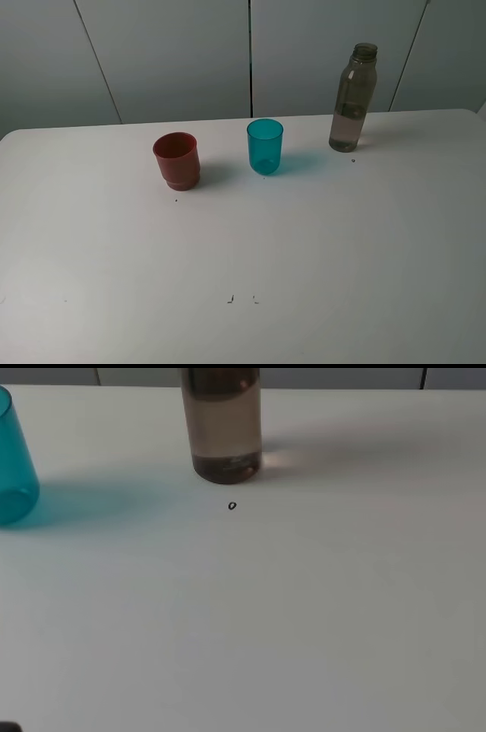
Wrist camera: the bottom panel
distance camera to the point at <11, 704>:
14 inches
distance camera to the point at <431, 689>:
14 inches
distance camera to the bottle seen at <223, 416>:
18 inches
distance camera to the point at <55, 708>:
14 inches
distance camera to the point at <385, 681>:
14 inches
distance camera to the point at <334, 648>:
15 inches
